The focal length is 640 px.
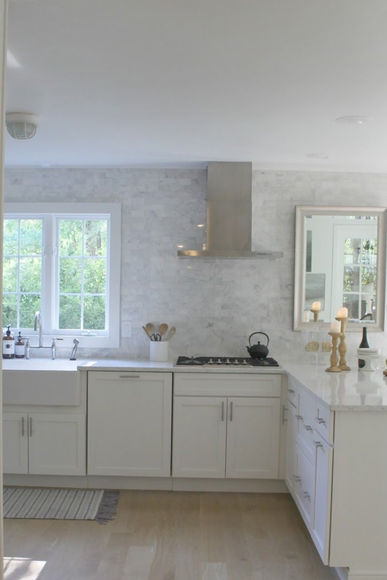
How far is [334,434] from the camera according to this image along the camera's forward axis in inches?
116

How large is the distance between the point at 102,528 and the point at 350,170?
3.19 m

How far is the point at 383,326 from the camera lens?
4998 mm

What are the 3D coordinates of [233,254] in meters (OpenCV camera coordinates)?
(0.29, -0.25, 4.67)

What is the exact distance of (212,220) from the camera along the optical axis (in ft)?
15.6

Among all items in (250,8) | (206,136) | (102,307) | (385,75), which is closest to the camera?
(250,8)

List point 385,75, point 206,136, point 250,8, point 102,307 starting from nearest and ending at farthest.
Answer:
point 250,8
point 385,75
point 206,136
point 102,307

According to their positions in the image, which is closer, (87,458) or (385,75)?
(385,75)

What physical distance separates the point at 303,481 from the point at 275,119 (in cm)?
204

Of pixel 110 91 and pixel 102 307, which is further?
pixel 102 307

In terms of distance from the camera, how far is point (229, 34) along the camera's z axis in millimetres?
2486

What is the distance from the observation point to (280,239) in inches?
197

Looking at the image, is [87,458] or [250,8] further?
[87,458]

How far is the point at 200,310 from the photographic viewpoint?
16.4ft

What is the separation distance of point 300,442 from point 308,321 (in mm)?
1404

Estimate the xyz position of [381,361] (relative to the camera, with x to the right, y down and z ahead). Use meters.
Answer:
(1.45, 0.56, 4.96)

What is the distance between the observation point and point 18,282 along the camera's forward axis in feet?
16.7

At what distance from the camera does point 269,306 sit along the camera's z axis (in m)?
4.99

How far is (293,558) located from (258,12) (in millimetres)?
2590

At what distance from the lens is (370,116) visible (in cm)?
357

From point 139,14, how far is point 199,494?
315 centimetres

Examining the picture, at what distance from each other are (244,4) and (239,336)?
3039mm

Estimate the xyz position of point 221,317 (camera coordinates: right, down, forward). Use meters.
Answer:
(0.21, 0.21, 4.99)
